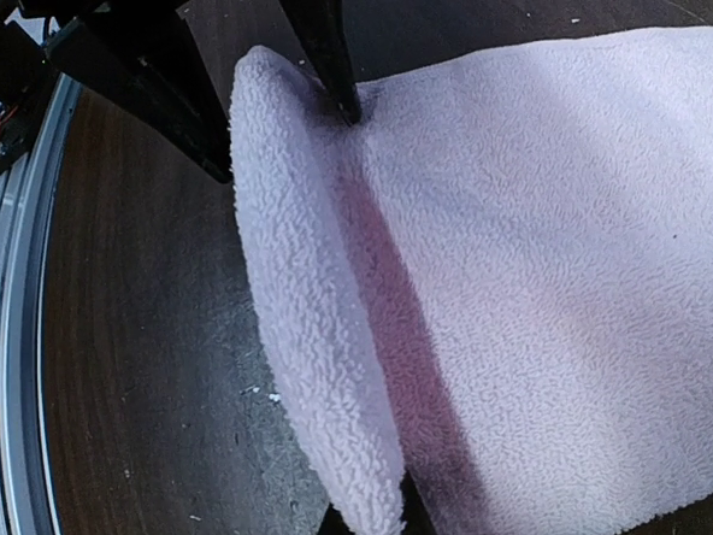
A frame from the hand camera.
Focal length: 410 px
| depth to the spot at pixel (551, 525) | 0.080 metres |
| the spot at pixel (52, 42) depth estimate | 0.083 metres |
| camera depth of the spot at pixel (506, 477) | 0.087 metres |
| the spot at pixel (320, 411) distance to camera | 0.074 metres |
